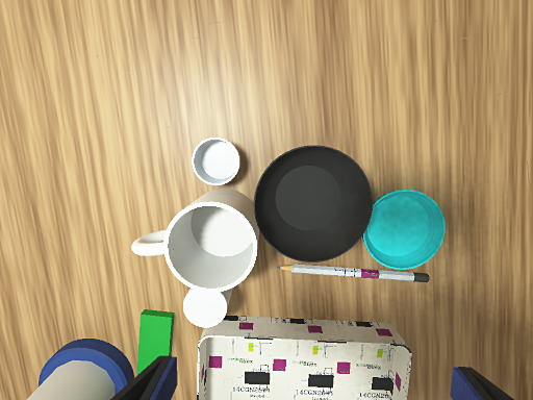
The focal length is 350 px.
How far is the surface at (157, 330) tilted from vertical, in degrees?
90
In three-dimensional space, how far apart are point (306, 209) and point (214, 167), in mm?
95
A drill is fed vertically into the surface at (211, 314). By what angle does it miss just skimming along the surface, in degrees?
90
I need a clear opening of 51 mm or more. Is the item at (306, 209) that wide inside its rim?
yes
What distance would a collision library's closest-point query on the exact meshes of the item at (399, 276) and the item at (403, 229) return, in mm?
10
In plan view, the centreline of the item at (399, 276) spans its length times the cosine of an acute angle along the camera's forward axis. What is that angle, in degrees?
89
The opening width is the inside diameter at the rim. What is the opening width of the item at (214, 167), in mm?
38
